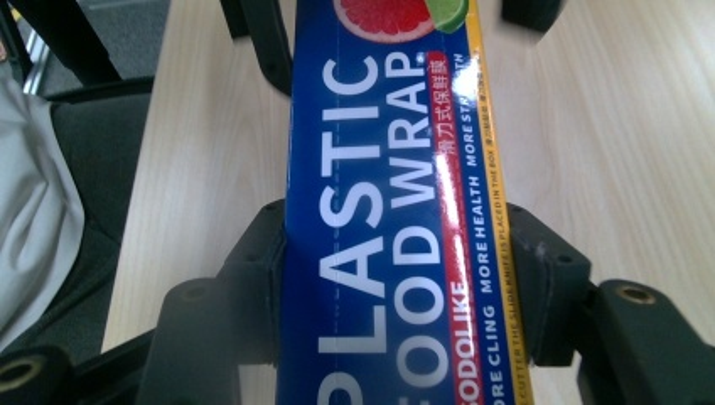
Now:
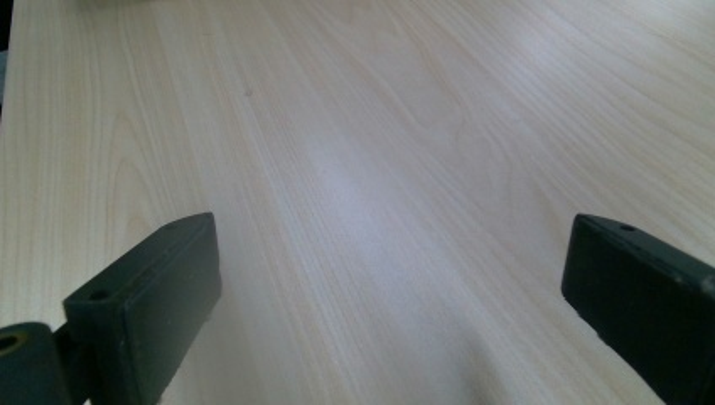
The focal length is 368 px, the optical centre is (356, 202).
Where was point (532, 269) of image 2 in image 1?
hidden
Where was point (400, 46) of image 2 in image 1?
[523, 82]
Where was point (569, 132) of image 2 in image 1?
[649, 239]
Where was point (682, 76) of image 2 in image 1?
out of view
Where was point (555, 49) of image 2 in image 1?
[685, 140]
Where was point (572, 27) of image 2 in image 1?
out of view
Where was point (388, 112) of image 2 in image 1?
hidden
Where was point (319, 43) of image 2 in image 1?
hidden
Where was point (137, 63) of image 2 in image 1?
hidden
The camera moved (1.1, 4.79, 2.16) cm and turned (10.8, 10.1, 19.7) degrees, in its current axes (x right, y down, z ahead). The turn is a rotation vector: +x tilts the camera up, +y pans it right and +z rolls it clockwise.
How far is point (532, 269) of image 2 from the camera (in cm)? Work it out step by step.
Same point in image 1: hidden, so can't triangulate
Depth by eye ~ 15.8 cm
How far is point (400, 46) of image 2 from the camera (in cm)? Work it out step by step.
Same point in image 1: (523, 82)
Lens distortion: small
With the camera's turn undone = (523, 82) rotated by (-10.8, -10.1, -19.7) degrees = (412, 125)
Parallax in y = 125 - 46 = 79 px
Pixels from centre = 125 - 202 = -77 px
Depth = (focal length * move down - pixels from centre * move ahead) / parallax = (368 * 4.79 - (-77) * 2.16) / 79 = (1762.72 - (-166.32)) / 79 = 1929.04 / 79 = 24.4 cm
